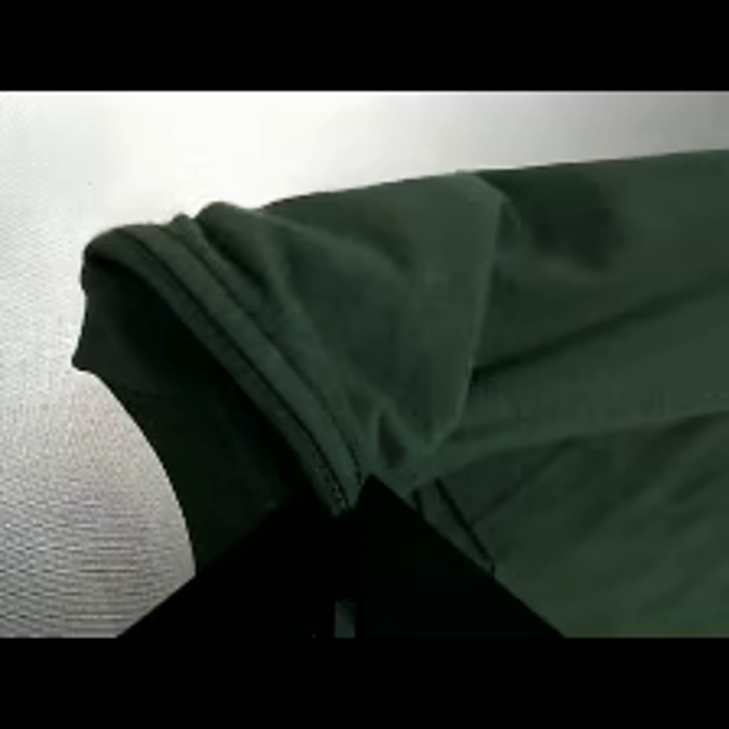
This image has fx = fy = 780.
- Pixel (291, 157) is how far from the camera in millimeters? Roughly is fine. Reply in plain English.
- The estimated depth of pixel (291, 157) from the camera is 198 millimetres.
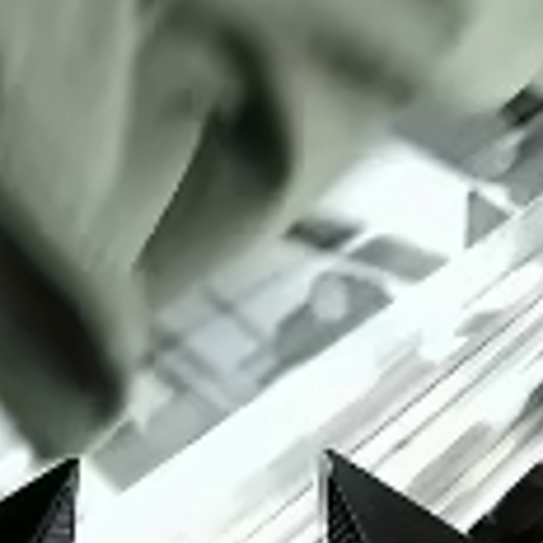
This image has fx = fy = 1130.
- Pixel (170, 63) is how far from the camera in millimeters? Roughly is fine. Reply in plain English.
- The estimated depth of pixel (170, 63) from the camera is 241 millimetres.
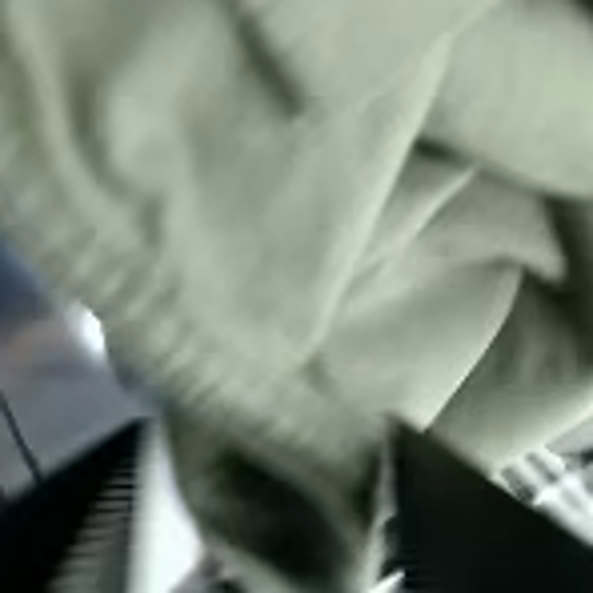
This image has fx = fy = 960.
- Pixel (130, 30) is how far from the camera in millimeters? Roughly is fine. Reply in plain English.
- The estimated depth of pixel (130, 30) from the camera is 134 millimetres.
